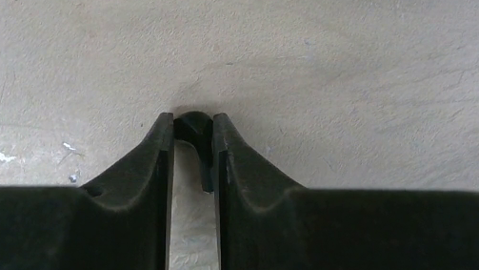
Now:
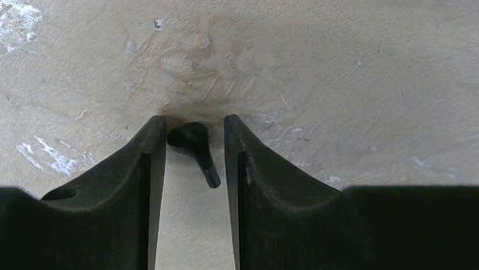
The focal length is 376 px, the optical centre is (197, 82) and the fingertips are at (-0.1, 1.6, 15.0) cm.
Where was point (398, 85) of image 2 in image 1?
[318, 155]
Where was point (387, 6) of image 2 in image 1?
[268, 89]
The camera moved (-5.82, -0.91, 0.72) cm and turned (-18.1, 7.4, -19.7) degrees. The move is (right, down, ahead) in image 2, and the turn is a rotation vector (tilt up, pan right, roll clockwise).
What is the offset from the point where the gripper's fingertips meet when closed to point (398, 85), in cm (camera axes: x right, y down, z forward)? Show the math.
In image 1: (318, 155)
Lens distortion: small
Without the rotation = (318, 155) rotated by (18.1, -7.4, 19.7) degrees = (255, 63)
Parallax in x = 255 − 398 = -143 px
Pixels from centre = 255 − 197 = 58 px
Depth = (focal length × move right − pixels from centre × move ahead) / parallax = (376 × (-5.82) − 58 × 0.72) / (-143) = (-2188.32 − 41.76) / (-143) = -2230.08 / (-143) = 15.6 cm
Right of the camera = (x − centre x) × depth / focal length = (398 − 197) × 15.6 / 376 = 8.3 cm
Down from the camera = (y − centre y) × depth / focal length = (85 − 82) × 15.6 / 376 = 0.1 cm
From the fingertips = (right, down, depth) − fingertips = (8.3, 0.1, 15.6) − (-0.1, 1.6, 15.0) = (8.4, -1.5, 0.6) cm
Would closing now pinch that exact spot? no
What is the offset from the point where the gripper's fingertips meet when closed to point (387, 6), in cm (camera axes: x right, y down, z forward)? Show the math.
In image 1: (268, 89)
Lens distortion: small
Without the rotation = (268, 89) rotated by (18.1, -7.4, 19.7) degrees = (235, -14)
Parallax in x = 235 − 387 = -152 px
Pixels from centre = 235 − 197 = 38 px
Depth = (focal length × move right − pixels from centre × move ahead) / parallax = (376 × (-5.82) − 38 × 0.72) / (-152) = (-2188.32 − 27.36) / (-152) = -2215.68 / (-152) = 14.6 cm
Right of the camera = (x − centre x) × depth / focal length = (387 − 197) × 14.6 / 376 = 7.4 cm
Down from the camera = (y − centre y) × depth / focal length = (6 − 82) × 14.6 / 376 = -3.0 cm
From the fingertips = (right, down, depth) − fingertips = (7.4, -3.0, 14.6) − (-0.1, 1.6, 15.0) = (7.5, -4.6, -0.4) cm
Would closing now pinch that exact spot? no
